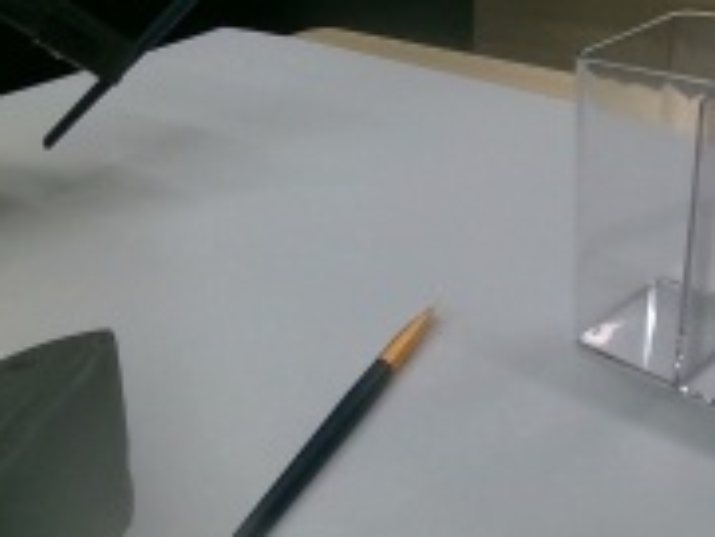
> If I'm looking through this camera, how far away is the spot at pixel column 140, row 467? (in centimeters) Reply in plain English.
From the viewpoint of this photo, the spot at pixel column 140, row 467 is 26.2 cm away.
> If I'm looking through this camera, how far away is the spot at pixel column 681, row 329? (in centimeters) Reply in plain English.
From the viewpoint of this photo, the spot at pixel column 681, row 329 is 25.1 cm away.
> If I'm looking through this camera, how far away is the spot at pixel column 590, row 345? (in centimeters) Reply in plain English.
From the viewpoint of this photo, the spot at pixel column 590, row 345 is 28.4 cm away.
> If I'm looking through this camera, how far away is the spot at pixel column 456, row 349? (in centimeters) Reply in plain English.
From the viewpoint of this photo, the spot at pixel column 456, row 349 is 29.5 cm away.
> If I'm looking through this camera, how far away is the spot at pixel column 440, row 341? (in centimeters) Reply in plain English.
From the viewpoint of this photo, the spot at pixel column 440, row 341 is 30.1 cm away.
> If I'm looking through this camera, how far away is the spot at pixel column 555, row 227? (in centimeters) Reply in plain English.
From the viewpoint of this photo, the spot at pixel column 555, row 227 is 36.8 cm away.
